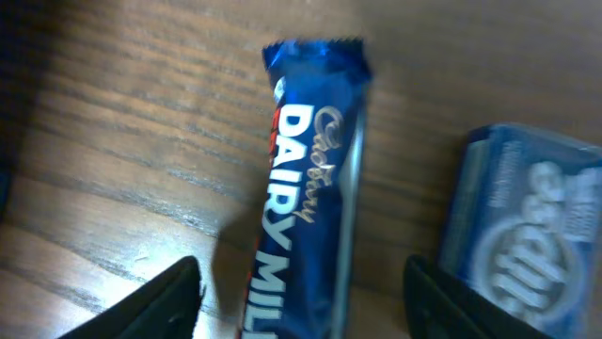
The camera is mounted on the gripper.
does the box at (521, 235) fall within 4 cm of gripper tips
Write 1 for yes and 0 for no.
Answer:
0
